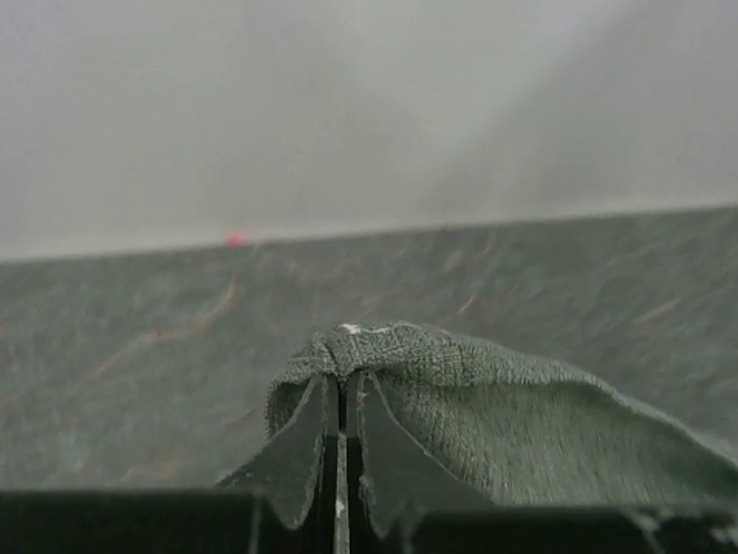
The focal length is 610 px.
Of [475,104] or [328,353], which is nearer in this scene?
[328,353]

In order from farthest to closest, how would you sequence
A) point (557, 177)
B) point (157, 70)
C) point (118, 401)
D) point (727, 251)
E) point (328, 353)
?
point (727, 251) → point (557, 177) → point (118, 401) → point (157, 70) → point (328, 353)

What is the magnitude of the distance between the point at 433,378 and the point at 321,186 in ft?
1.84

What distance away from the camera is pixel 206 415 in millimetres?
594

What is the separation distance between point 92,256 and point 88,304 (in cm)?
6.6

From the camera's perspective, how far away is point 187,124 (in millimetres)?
588

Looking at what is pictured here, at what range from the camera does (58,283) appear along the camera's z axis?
0.66 metres

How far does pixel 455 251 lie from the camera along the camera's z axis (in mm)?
760

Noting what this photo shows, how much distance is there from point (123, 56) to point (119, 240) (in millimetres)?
240

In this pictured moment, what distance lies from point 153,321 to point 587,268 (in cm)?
52.6

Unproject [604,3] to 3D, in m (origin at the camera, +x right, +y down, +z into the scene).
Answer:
(0.218, -0.253, 0.579)

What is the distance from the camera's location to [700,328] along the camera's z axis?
74.0 cm

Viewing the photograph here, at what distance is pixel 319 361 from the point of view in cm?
14.0

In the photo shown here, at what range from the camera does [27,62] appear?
0.50m

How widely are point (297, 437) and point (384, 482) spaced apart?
0.02 meters

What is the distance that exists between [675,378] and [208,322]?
53.1 centimetres

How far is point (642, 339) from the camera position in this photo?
2.357ft

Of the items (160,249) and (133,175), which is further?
(160,249)

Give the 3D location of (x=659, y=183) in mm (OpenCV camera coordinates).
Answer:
(388, -124, 823)

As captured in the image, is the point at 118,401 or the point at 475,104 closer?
the point at 118,401

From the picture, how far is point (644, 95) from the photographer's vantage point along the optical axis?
68.5cm

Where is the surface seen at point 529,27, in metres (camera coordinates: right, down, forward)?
(0.150, -0.234, 0.582)

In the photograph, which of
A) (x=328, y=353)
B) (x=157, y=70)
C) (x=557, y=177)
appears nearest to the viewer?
(x=328, y=353)
